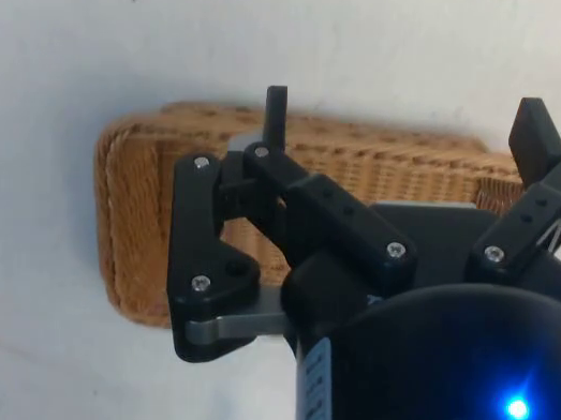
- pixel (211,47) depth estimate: 0.43 m.
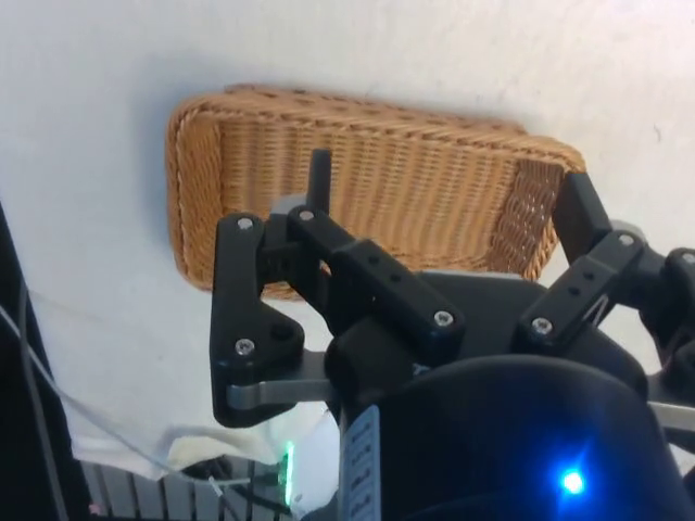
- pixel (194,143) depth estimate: 0.47 m.
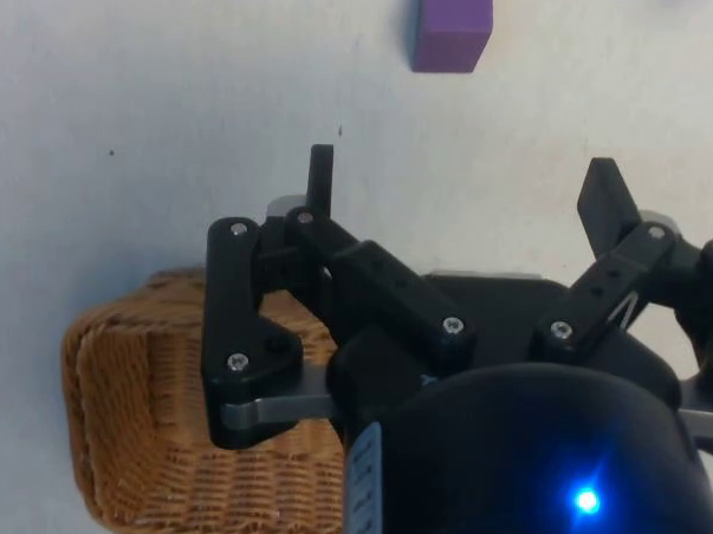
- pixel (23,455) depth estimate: 0.48 m.
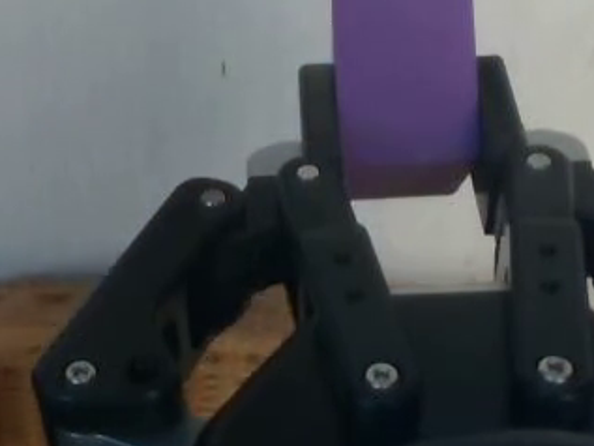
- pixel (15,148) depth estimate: 0.41 m.
